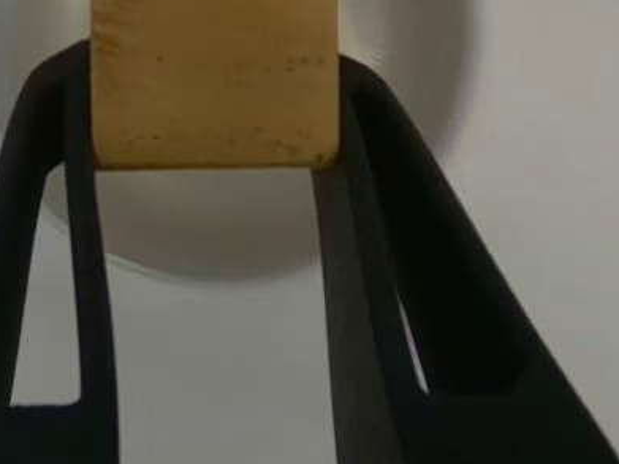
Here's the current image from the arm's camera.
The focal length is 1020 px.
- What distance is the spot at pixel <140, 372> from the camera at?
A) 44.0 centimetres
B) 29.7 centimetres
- B)
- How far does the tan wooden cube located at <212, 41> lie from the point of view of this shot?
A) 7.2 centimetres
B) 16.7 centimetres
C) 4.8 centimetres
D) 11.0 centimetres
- D)
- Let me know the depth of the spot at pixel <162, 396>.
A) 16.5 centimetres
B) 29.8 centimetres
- B)
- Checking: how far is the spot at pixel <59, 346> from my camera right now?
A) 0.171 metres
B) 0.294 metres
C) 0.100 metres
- B)
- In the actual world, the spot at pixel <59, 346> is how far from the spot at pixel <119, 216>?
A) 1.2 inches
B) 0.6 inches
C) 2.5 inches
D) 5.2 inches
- C)
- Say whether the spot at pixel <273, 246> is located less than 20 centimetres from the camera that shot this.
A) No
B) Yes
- A)
